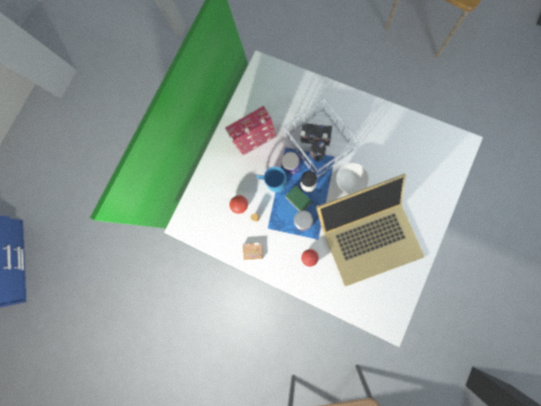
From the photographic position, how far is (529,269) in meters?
1.869

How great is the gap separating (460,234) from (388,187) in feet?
3.428

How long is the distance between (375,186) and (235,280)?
47.07 inches

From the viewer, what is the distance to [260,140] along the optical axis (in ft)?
4.568

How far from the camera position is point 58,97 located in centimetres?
236.8

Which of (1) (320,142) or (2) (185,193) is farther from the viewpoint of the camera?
(2) (185,193)

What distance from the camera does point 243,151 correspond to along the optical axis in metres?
1.410

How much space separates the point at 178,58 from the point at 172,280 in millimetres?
1418

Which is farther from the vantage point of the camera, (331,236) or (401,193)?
(331,236)

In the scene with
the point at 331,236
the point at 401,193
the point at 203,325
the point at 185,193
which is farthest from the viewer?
the point at 203,325

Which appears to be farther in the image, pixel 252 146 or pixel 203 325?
pixel 203 325

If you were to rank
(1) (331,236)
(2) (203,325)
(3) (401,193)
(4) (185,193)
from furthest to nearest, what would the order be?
(2) (203,325)
(4) (185,193)
(1) (331,236)
(3) (401,193)

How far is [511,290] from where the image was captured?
1868 mm

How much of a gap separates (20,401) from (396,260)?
2424 mm

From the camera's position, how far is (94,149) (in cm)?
228.3

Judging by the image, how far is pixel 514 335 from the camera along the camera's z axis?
6.027ft

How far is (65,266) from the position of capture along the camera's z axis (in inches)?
86.52

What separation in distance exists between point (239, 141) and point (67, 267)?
1.649 metres

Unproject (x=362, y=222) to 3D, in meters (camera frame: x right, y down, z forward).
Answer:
(0.383, 0.078, 1.351)

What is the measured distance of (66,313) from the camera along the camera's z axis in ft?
7.074

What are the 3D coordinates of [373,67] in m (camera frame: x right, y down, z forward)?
(0.689, -0.911, 2.131)

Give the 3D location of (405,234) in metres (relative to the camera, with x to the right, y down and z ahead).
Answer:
(0.556, 0.127, 1.324)

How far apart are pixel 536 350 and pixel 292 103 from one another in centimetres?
193.3
